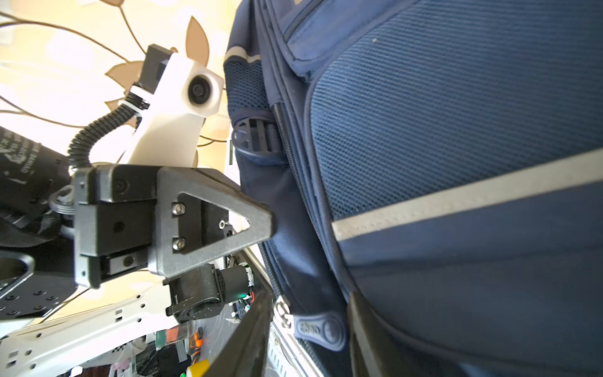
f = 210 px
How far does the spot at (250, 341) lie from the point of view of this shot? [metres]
0.073
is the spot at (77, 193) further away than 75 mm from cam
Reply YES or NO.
YES
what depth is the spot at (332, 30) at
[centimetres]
11.7
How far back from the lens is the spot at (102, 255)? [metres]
0.135
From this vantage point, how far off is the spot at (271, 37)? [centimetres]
15.8
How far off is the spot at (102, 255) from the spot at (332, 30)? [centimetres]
19.1
